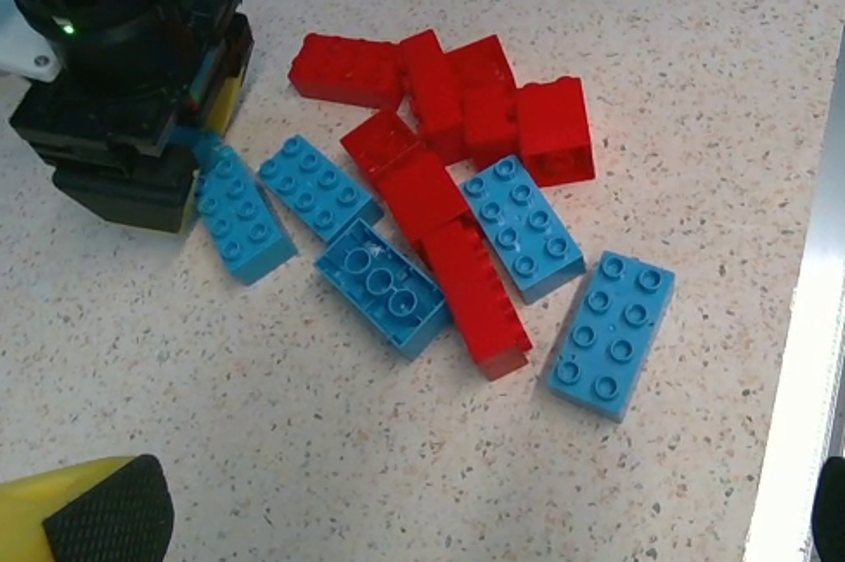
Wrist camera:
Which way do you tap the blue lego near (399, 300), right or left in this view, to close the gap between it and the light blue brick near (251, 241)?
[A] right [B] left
B
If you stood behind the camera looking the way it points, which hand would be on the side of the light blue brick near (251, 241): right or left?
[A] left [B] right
A
